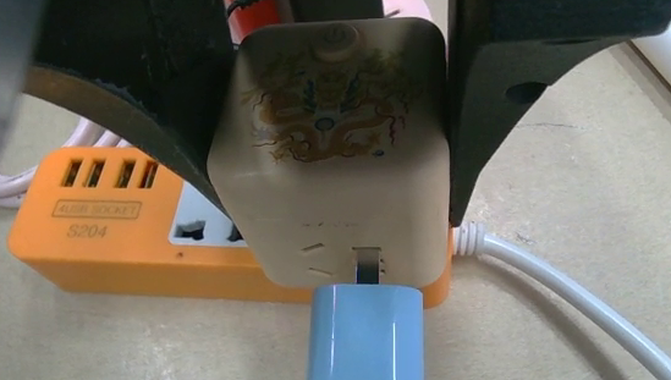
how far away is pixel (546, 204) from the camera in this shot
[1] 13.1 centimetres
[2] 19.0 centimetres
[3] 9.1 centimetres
[2]

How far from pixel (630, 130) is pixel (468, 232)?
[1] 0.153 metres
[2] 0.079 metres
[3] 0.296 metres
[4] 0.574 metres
[2]

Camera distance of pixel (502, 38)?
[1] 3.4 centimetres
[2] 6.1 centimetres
[2]

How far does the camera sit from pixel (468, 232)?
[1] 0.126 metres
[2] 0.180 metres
[2]

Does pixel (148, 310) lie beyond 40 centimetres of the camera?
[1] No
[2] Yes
[1]

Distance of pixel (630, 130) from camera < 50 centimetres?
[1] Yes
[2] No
[1]

